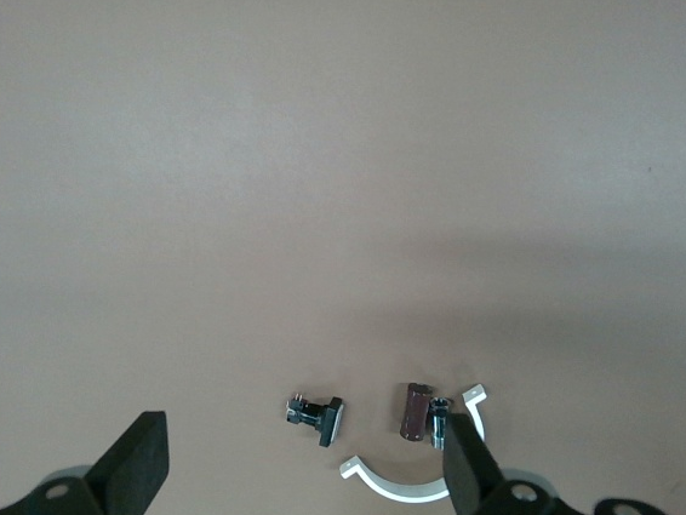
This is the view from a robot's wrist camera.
the spot at x=341, y=119 range from camera ... 52.3 cm
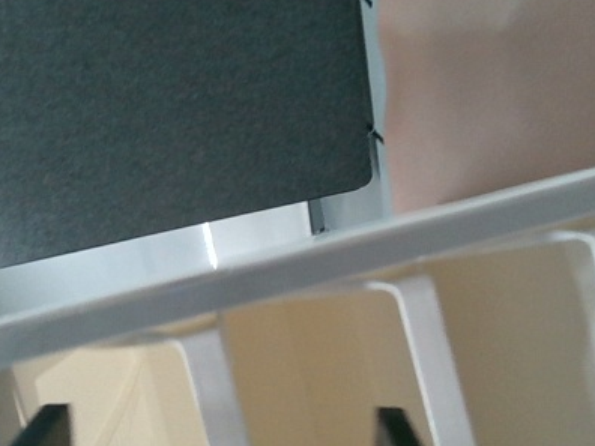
the spot at x=14, y=242 range from camera ... 250.1 cm
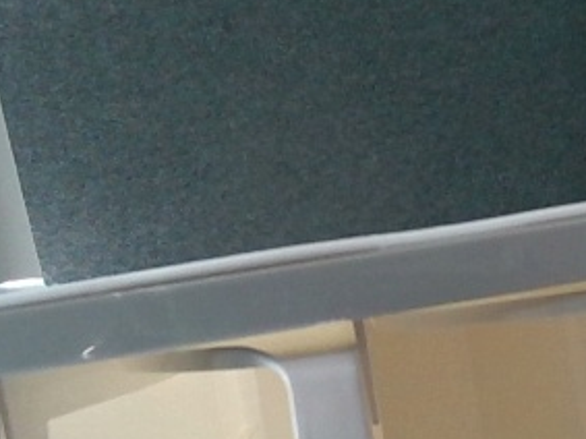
the spot at x=533, y=177 range from camera ... 261.6 cm
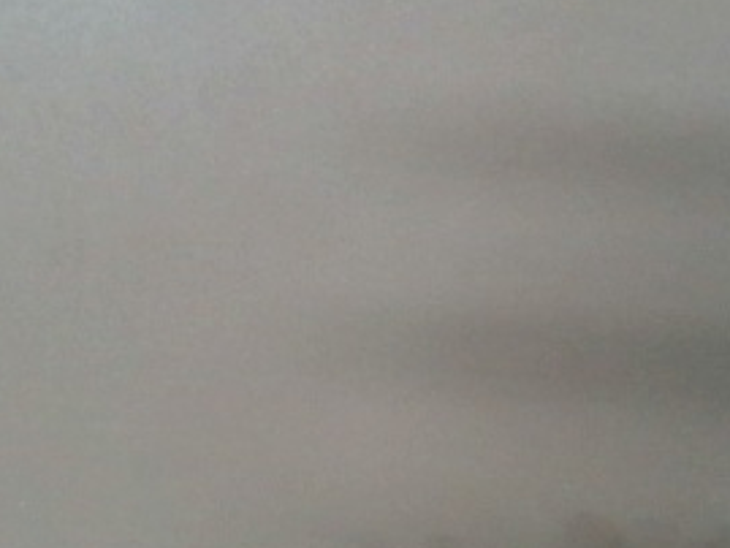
the spot at x=725, y=226 range from camera ... 48.5 cm
